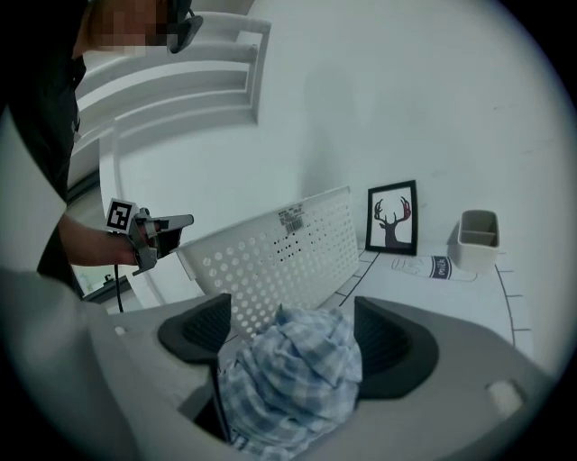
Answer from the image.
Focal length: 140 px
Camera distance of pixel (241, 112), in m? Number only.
0.770
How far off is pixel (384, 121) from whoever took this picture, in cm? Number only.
28.4
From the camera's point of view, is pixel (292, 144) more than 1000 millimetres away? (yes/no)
no
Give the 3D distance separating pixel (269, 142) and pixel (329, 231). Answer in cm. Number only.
81.3
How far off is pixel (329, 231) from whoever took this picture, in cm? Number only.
25.7
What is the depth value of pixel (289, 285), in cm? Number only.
21.8
